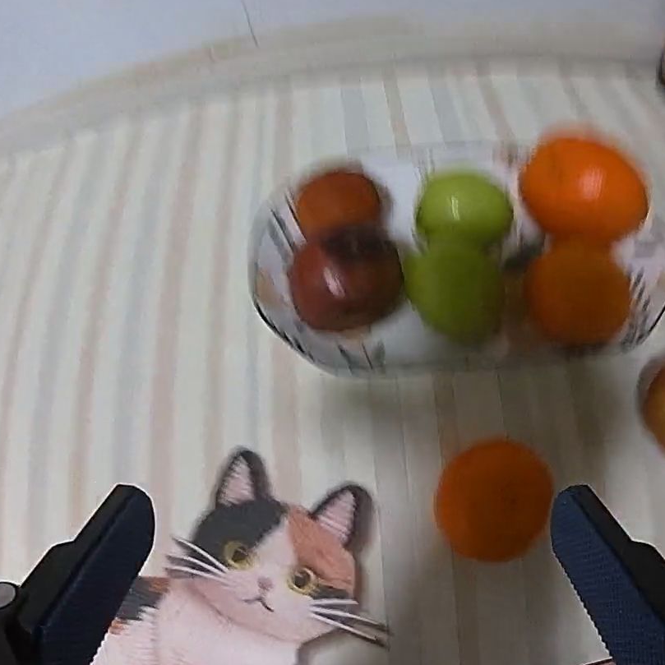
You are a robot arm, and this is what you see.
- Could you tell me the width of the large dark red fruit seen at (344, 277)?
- 0.060 m
